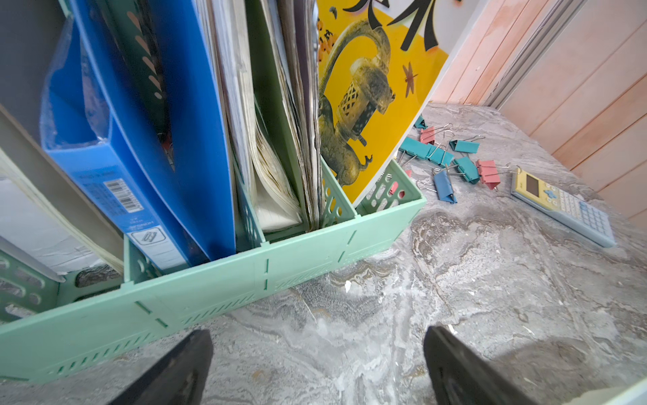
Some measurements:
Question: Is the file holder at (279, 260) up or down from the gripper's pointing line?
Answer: Down

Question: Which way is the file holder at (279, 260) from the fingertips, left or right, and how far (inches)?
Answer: Left by 1.2 in

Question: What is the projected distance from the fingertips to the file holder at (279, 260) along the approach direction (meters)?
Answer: Around 0.076 m

